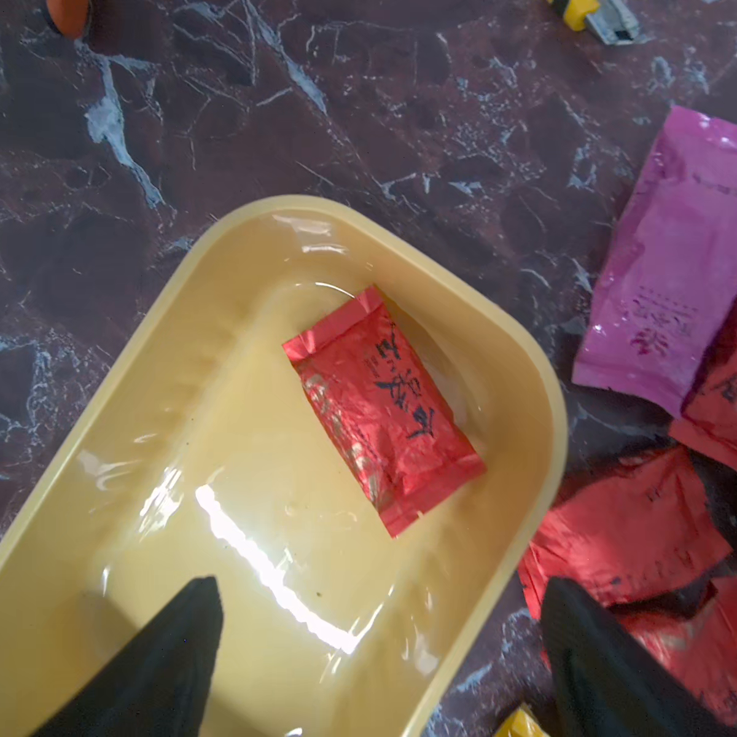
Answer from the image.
How far left/right must the TCP travel to sit in line with the pink tea bag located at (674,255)? Measure in inches. A rough figure will do. Spell it out.
Right five inches.
What's the forward offset of the pink tea bag from the fingertips along the tool axis? Measure in inches. A rough figure will do. Spell it out.
Five inches.
